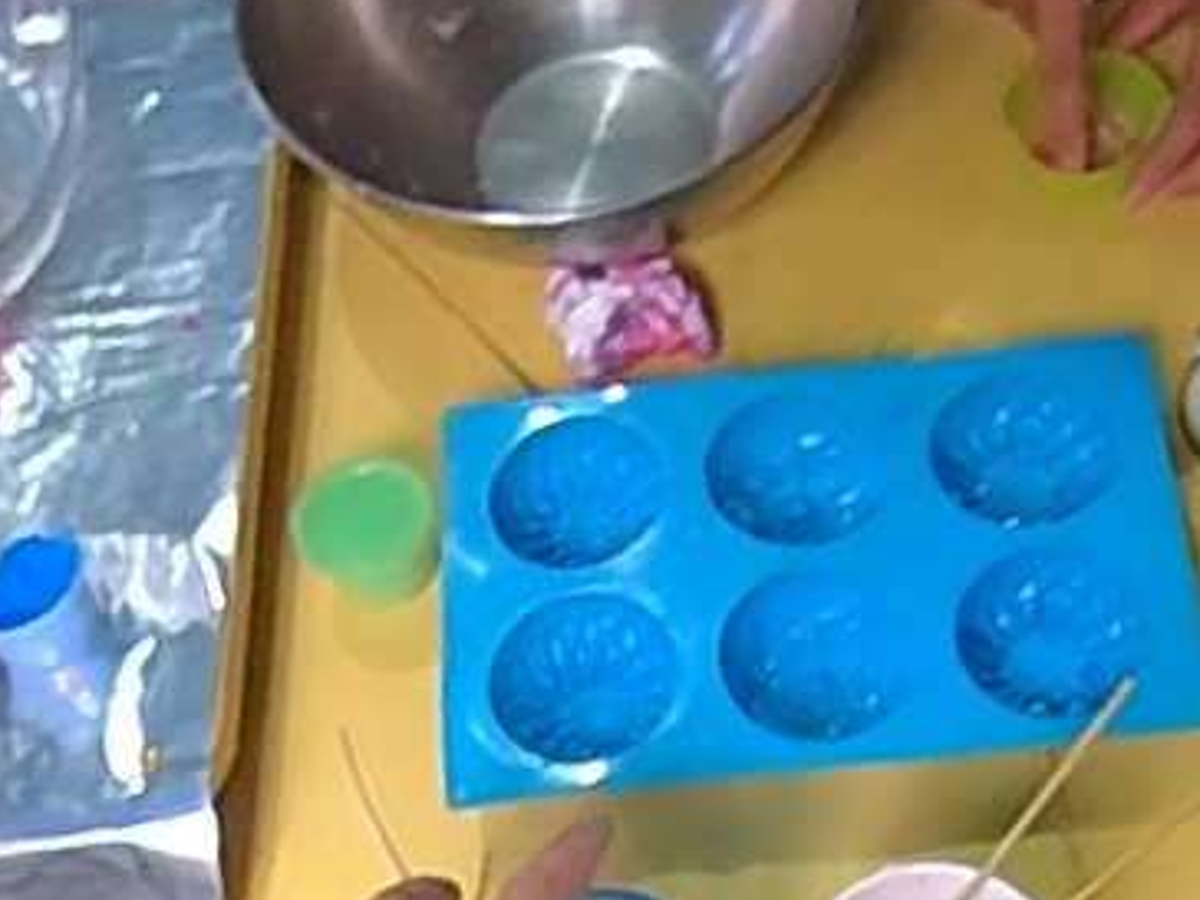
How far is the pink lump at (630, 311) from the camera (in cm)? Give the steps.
Edges: (549, 329), (707, 298)
Actual size: about 6.3 cm
Size in the image = sqrt((707 - 549)^2 + (329 - 298)^2) = 161 px
Focal length: about 1890 px
Depth = focal length * actual size / size in the image = 1890 * 6.3 / 161 = 74.0 cm
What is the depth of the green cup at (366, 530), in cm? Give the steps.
Edges: (374, 452), (374, 606)
Actual size: about 5.6 cm
Size in the image = 606 - 452 = 154 px
Depth = focal length * actual size / size in the image = 1890 * 5.6 / 154 = 68.7 cm
